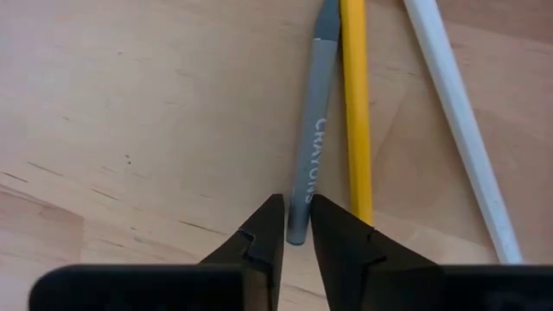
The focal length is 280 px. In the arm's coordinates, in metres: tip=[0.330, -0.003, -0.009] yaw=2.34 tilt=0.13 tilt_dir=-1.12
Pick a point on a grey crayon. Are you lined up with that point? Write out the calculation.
Grey crayon: pixel (313, 148)
Spot straight below the gripper: (301, 204)
Error right in the image ≈ 0.004 m
Error up in the image ≈ 0.026 m
Image right, in the arm's axes = (cos(yaw), sin(yaw)) = (cos(2.34), sin(2.34)) = (-0.696, 0.718)
Image up, in the arm's axes = (-sin(yaw), cos(yaw)) = (-0.718, -0.696)
Move = error right * image right + error up * image up = 0.004 * (-0.696, 0.718) + 0.026 * (-0.718, -0.696) = (-0.021, -0.015) m
New position = tip + move = (0.330, -0.003) + (-0.021, -0.015) = (0.309, -0.018) m
Distance to move = sqrt((-0.021)^2 + (-0.015)^2) = 0.026 m
Lined up (within 0.02 m)? 0.026 >= 0.02, so no
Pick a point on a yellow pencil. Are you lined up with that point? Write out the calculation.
Yellow pencil: pixel (356, 121)
Spot straight below the gripper: (301, 204)
Error right in the image ≈ 0.018 m
Error up in the image ≈ 0.034 m
Image right, in the arm's axes = (cos(yaw), sin(yaw)) = (cos(2.34), sin(2.34)) = (-0.696, 0.718)
Image up, in the arm's axes = (-sin(yaw), cos(yaw)) = (-0.718, -0.696)
Move = error right * image right + error up * image up = 0.018 * (-0.696, 0.718) + 0.034 * (-0.718, -0.696) = (-0.037, -0.011) m
New position = tip + move = (0.330, -0.003) + (-0.037, -0.011) = (0.293, -0.014) m
Distance to move = sqrt((-0.037)^2 + (-0.011)^2) = 0.039 m
Lined up (within 0.02 m)? 0.039 >= 0.02, so no
